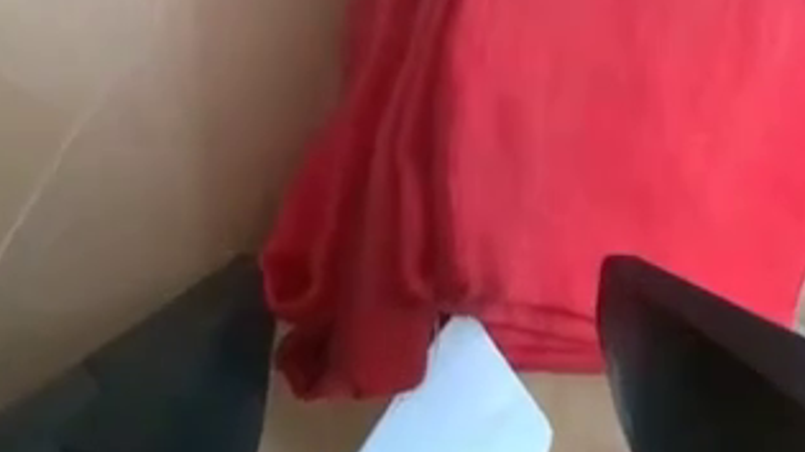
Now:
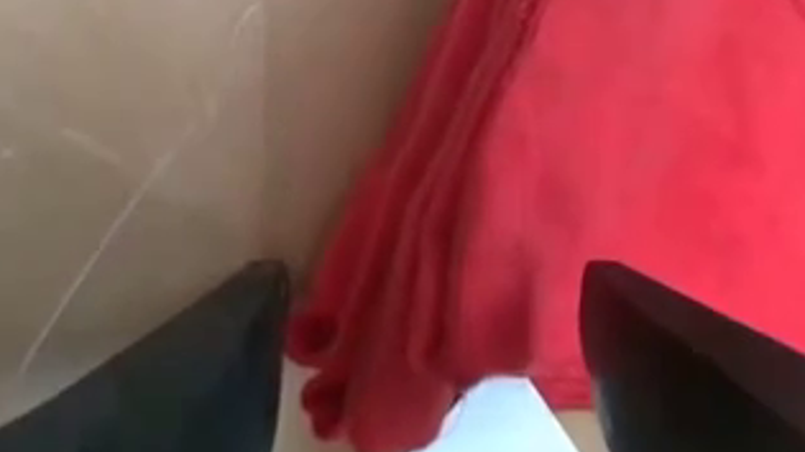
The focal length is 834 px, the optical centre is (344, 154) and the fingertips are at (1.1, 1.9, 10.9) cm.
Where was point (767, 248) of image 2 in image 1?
[675, 196]
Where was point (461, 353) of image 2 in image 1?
[452, 273]
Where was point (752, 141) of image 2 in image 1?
[652, 91]
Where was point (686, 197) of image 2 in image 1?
[605, 143]
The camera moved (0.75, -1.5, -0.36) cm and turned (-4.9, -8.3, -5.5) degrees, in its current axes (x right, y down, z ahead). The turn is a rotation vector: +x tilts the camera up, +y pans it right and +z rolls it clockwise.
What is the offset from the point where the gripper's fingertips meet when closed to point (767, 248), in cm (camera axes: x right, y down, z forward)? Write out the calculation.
Same point in image 1: (675, 196)
Lens distortion: small
Without the rotation = (675, 196) rotated by (4.9, 8.3, 5.5) degrees = (821, 165)
Shift in y = 165 - 248 = -83 px
Pixels from centre = 165 - 154 = 11 px
Depth = (focal length * move down - pixels from centre * move ahead) / shift = (834 * (-1.5) - 11 * (-0.36)) / (-83) = (-1251 - (-3.96)) / (-83) = -1247.04 / (-83) = 15.0 cm
Right of the camera = (x - centre x) * depth / focal length = (767 - 344) * 15.0 / 834 = 7.6 cm
Down from the camera = (y - centre y) * depth / focal length = (248 - 154) * 15.0 / 834 = 1.7 cm
Offset = (right, down, depth) - fingertips = (7.6, 1.7, 15.0) - (1.1, 1.9, 10.9) = (6.5, -0.2, 4.1) cm
Between the fingers? no
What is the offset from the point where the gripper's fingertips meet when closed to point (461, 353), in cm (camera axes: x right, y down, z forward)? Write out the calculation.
Same point in image 1: (452, 273)
Lens distortion: small
Without the rotation = (452, 273) rotated by (4.9, 8.3, 5.5) degrees = (568, 219)
Shift in y = 219 - 353 = -134 px
Pixels from centre = 219 - 154 = 65 px
Depth = (focal length * move down - pixels from centre * move ahead) / shift = (834 * (-1.5) - 65 * (-0.36)) / (-134) = (-1251 - (-23.4)) / (-134) = -1227.6 / (-134) = 9.2 cm
Right of the camera = (x - centre x) * depth / focal length = (461 - 344) * 9.2 / 834 = 1.3 cm
Down from the camera = (y - centre y) * depth / focal length = (353 - 154) * 9.2 / 834 = 2.2 cm
Offset = (right, down, depth) - fingertips = (1.3, 2.2, 9.2) - (1.1, 1.9, 10.9) = (0.2, 0.3, -1.7) cm
Between the fingers? yes
